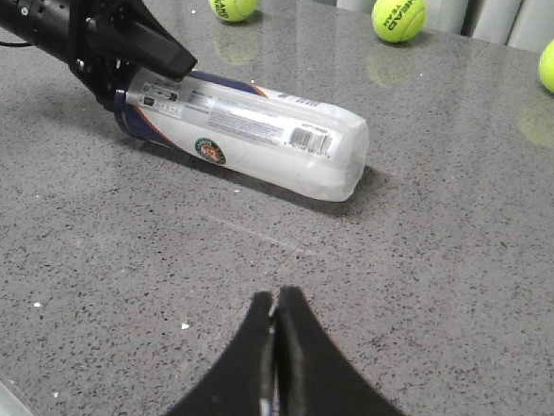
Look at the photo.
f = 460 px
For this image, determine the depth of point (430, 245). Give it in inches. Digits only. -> 13.6
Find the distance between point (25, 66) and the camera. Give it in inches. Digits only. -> 22.0
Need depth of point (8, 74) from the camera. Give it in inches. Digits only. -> 21.4
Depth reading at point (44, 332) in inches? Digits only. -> 11.6
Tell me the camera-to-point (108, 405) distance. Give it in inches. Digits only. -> 10.3
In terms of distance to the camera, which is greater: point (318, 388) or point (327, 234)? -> point (327, 234)
